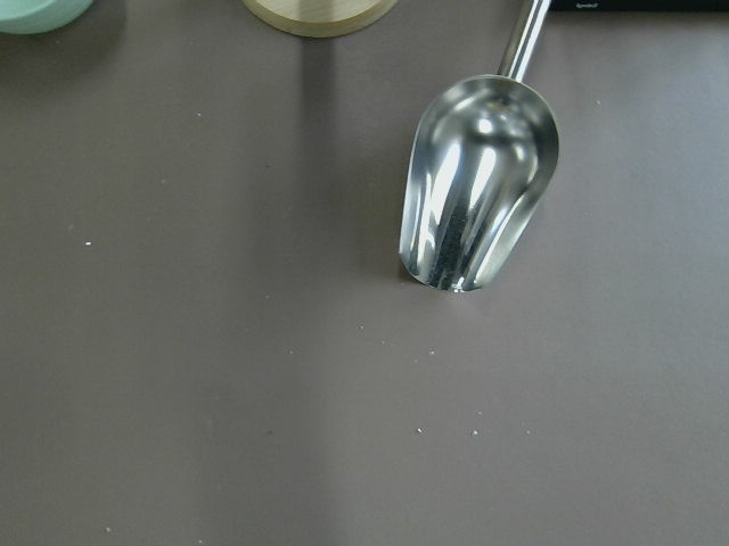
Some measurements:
> How far is pixel [518, 126] from me, looking through this camera, in cm?
36.0 cm
> Camera-to-pixel [696, 41] range, in cm?
40.3 cm
> Pixel [163, 273] is how far from the camera, in cm?
38.7 cm
> Give the depth of pixel [90, 388] relative to the camera. (in cm)
37.9 cm
> How far is pixel [401, 316] away from pixel [518, 126], in cm?
15.6 cm
> What is the Euclidean distance between pixel [98, 271] and pixel [90, 388], in cm?
8.5 cm
> Say the depth of pixel [98, 271]. (in cm)
38.6 cm
